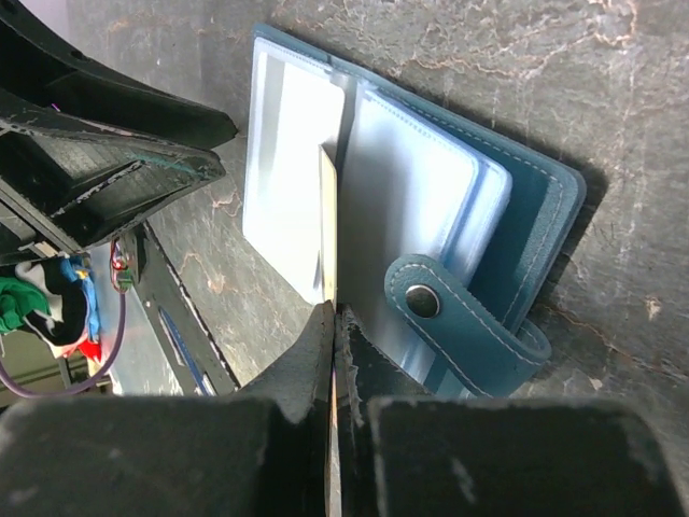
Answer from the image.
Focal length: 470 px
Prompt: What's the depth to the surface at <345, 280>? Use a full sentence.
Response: The surface at <345, 280> lies at roughly 17.9 centimetres from the camera.

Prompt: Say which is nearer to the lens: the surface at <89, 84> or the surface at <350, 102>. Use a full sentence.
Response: In this photo, of the surface at <89, 84> and the surface at <350, 102>, the one closer to the camera is the surface at <350, 102>.

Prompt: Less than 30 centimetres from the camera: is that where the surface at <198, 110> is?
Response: yep

